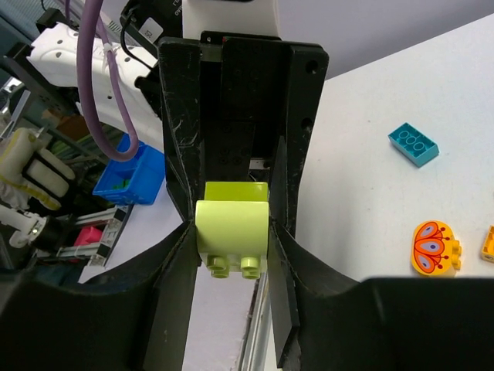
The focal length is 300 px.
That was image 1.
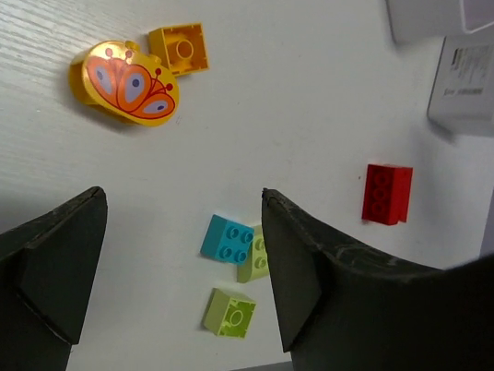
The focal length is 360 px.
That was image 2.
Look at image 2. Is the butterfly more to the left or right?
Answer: left
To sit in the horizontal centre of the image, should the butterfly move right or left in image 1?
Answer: left
